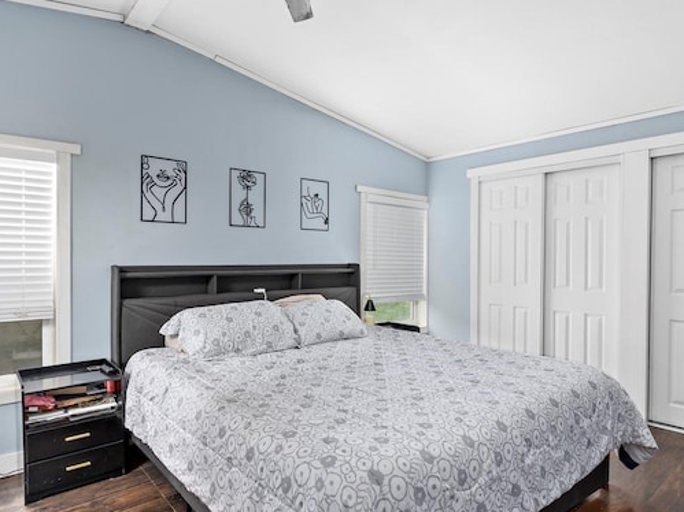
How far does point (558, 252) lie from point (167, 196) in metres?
3.28

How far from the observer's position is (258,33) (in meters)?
3.06

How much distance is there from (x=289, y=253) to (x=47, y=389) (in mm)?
2006

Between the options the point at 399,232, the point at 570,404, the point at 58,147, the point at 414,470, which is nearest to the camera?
the point at 414,470

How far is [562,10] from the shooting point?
2501 mm

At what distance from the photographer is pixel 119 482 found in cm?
257

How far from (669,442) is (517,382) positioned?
76.3 inches

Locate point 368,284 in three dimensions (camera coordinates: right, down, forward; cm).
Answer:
(25, 28, 449)

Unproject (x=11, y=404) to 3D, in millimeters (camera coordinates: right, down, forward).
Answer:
(-1951, 879, 2644)

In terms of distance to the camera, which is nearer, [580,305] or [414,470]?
[414,470]

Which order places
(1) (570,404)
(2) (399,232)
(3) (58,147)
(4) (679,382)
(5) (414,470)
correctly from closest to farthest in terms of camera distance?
(5) (414,470), (1) (570,404), (3) (58,147), (4) (679,382), (2) (399,232)

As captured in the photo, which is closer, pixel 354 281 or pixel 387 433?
pixel 387 433

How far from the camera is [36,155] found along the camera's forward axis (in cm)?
272

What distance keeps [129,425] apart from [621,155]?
3.97 meters

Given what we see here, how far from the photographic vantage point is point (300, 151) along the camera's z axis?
3955 mm

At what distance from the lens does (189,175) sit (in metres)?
3.32

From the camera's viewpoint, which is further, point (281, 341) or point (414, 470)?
point (281, 341)

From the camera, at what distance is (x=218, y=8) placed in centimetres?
284

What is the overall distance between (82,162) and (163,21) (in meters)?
1.09

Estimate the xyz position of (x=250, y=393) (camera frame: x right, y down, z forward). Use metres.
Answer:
(-0.41, 0.62, 2.01)

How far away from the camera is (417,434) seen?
1.53 m

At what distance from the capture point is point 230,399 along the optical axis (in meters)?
1.94

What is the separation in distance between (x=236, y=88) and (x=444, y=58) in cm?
160
